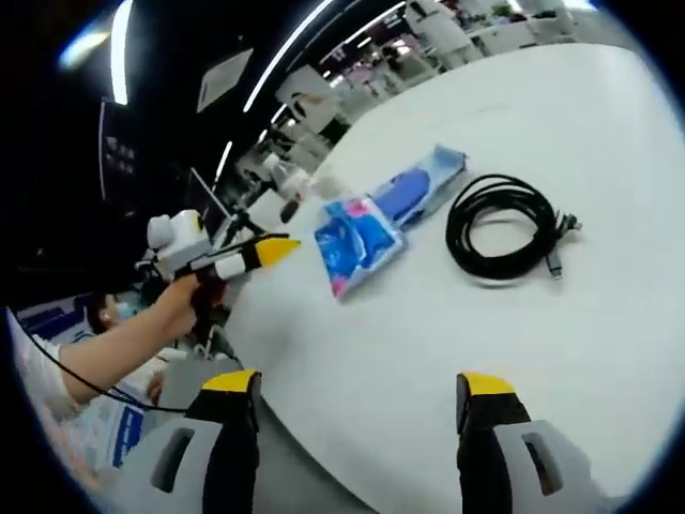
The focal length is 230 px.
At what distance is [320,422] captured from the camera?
7.55 inches

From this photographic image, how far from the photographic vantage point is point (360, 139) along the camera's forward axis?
70.3cm

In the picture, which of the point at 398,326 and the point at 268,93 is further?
the point at 268,93

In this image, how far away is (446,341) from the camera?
160 mm

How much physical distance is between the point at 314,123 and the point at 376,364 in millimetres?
3456

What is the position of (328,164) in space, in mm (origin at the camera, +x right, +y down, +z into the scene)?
(-97, -388, 787)

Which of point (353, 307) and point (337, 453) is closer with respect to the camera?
point (337, 453)

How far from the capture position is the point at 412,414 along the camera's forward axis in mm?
142

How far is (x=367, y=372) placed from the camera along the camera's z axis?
195 mm

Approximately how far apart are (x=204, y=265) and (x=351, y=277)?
180 mm

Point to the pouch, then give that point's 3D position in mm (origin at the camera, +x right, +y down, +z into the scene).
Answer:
(415, 192), at (81, -99, 278)

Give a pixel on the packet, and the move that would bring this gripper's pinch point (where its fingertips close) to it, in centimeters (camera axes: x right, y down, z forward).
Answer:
(356, 243), offset (-0.8, -8.3, 13.7)

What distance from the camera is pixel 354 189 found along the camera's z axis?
0.46m

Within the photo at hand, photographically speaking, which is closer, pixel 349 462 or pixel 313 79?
pixel 349 462

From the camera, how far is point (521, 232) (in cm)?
15.6

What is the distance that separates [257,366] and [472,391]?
36.1 cm

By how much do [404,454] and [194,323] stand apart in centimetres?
29.4

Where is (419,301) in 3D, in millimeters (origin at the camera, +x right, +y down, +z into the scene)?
(60, 31, 201)

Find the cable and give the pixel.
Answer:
(502,227)

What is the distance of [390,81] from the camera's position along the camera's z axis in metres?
2.73
